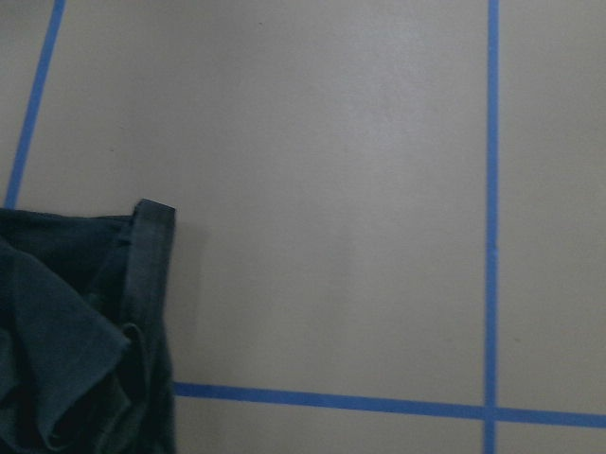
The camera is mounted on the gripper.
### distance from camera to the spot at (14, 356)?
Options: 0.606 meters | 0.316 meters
0.316 meters

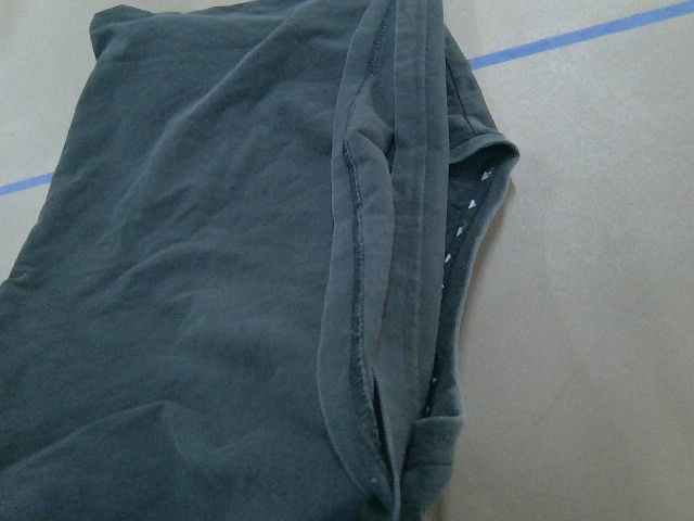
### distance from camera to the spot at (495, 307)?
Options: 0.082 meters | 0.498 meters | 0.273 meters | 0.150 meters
0.273 meters

